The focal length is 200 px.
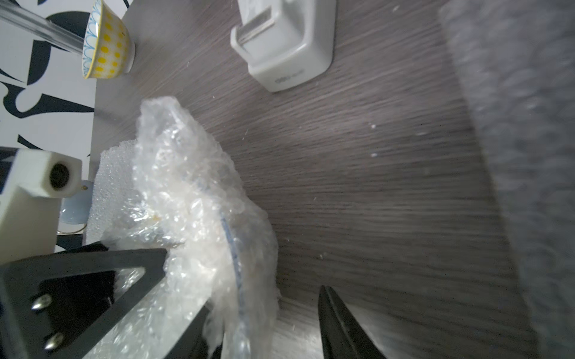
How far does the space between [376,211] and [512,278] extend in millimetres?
48

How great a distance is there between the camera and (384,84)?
0.103 metres

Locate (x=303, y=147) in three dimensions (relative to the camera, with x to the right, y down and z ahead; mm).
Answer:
(16, -20, 129)

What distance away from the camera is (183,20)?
25.4 centimetres

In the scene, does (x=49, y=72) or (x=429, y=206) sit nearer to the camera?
(x=429, y=206)

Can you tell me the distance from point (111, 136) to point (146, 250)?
40.3cm

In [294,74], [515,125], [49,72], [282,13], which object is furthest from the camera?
[49,72]

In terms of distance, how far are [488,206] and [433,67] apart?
0.059m

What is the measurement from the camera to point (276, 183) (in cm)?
14.0

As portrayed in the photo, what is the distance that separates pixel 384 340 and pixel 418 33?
0.136 meters

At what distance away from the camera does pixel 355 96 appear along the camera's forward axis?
0.365ft

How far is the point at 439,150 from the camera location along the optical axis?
0.285 feet

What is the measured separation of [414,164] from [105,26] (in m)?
0.441

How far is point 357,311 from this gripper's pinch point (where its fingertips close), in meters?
0.041

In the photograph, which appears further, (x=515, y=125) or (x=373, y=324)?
(x=373, y=324)

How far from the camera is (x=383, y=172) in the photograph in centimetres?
10.0

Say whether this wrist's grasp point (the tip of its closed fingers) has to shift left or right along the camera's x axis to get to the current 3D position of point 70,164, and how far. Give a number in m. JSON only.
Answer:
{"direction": "left", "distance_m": 0.165}

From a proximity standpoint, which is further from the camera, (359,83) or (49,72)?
(49,72)

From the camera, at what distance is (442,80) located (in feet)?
0.290

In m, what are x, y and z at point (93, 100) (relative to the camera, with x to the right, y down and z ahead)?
(-0.534, -0.216, 0.579)

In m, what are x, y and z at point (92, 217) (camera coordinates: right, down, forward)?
(-0.361, 0.067, 0.390)

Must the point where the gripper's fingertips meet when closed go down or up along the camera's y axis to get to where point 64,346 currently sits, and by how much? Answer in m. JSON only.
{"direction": "down", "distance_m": 0.036}

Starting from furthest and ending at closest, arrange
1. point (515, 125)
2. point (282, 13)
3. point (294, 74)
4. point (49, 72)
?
1. point (49, 72)
2. point (294, 74)
3. point (282, 13)
4. point (515, 125)

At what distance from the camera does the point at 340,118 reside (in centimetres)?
11.6

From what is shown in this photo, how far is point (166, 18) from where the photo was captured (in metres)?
0.289

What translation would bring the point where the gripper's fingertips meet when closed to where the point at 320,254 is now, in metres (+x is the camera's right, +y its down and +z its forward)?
(0.023, -0.010, 0.022)
